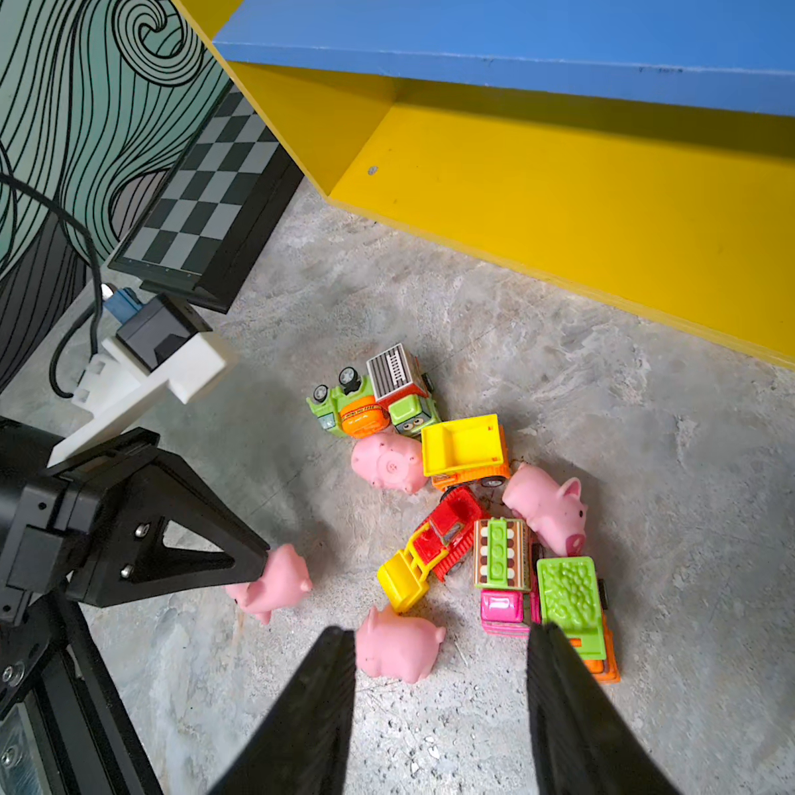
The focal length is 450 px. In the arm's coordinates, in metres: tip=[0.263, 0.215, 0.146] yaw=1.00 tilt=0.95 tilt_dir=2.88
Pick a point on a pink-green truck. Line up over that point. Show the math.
Pink-green truck: at (503, 570)
Where the gripper would land: (547, 627)
Error right in the image: about -0.012 m
Error up in the image: about 0.022 m
Image right, in the arm's axes = (cos(yaw), sin(yaw)) = (cos(1.00), sin(1.00)) = (0.540, 0.841)
Image up, in the arm's axes = (-sin(yaw), cos(yaw)) = (-0.841, 0.540)
Move = error right * image right + error up * image up = -0.012 * (0.540, 0.841) + 0.022 * (-0.841, 0.540) = (-0.025, 0.002) m
Target = tip + move = (0.263, 0.215) + (-0.025, 0.002) = (0.238, 0.217) m
Distance to move = sqrt((-0.025)^2 + 0.002^2) = 0.025 m
Lined up already (within 0.02 m)? 0.025 >= 0.02, so no
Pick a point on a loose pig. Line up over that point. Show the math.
Loose pig: at (396, 646)
Where the gripper would land: (547, 627)
Error right in the image: about -0.068 m
Error up in the image: about -0.008 m
Image right, in the arm's axes = (cos(yaw), sin(yaw)) = (cos(1.00), sin(1.00)) = (0.540, 0.841)
Image up, in the arm's axes = (-sin(yaw), cos(yaw)) = (-0.841, 0.540)
Move = error right * image right + error up * image up = -0.068 * (0.540, 0.841) + (-0.008) * (-0.841, 0.540) = (-0.030, -0.062) m
Target = tip + move = (0.263, 0.215) + (-0.030, -0.062) = (0.233, 0.153) m
Distance to move = sqrt((-0.030)^2 + (-0.062)^2) = 0.069 m
Lined up already (within 0.02 m)? 0.069 >= 0.02, so no
